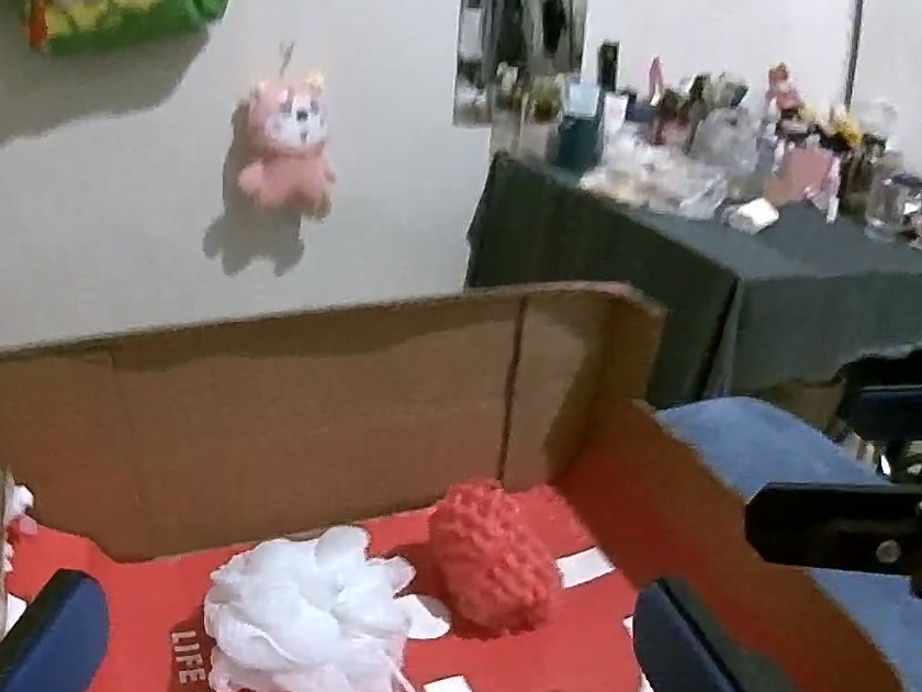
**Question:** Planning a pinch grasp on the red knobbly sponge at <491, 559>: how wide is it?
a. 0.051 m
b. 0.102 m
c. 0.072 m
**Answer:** a

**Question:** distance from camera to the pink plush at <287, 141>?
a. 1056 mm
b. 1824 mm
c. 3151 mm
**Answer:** a

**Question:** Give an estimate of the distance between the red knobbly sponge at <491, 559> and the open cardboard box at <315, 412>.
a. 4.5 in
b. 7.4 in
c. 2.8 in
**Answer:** a

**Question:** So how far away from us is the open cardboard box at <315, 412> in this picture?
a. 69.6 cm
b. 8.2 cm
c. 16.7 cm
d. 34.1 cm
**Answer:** d

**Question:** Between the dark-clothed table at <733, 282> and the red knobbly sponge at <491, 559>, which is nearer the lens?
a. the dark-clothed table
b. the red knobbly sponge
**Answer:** b

